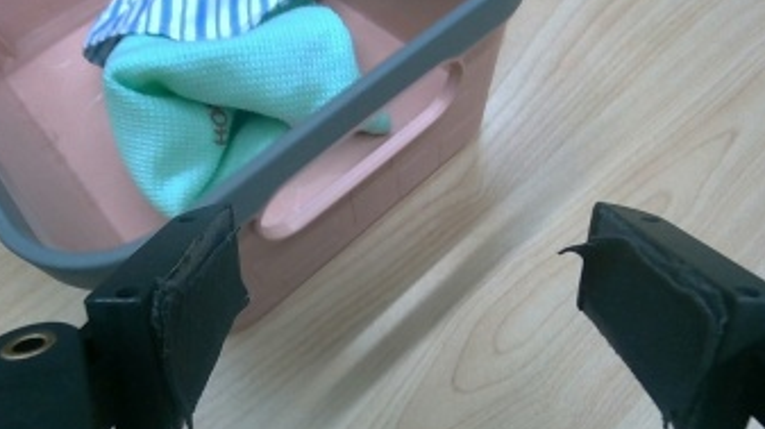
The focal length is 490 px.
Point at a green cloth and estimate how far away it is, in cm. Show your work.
Pixel: (207, 98)
Edges: (121, 150), (311, 5)
Size in pixels = sqrt((311 - 121)^2 + (150 - 5)^2) = 239 px
Real size ≈ 10.3 cm
Depth = focal length * real size / size in pixels = 490 * 10.3 / 239 = 21.1 cm
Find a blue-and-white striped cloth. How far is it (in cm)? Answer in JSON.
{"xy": [205, 3], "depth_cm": 23.1}
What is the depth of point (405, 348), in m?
0.192
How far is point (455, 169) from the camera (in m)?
0.228
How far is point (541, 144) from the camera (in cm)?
22.9
